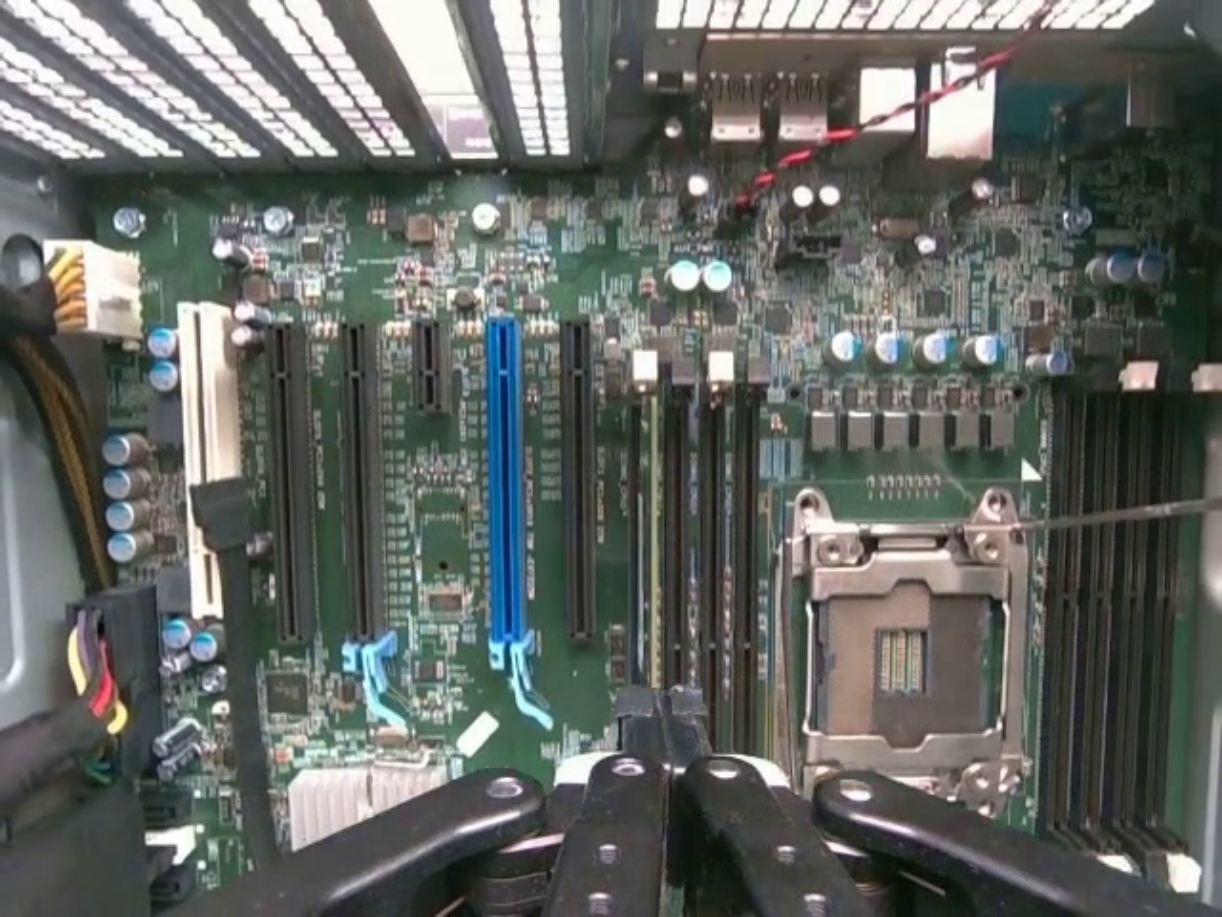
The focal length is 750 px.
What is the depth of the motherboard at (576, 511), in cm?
22.0
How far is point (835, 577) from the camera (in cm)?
21.8
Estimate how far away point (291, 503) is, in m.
0.212
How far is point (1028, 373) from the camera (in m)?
0.221
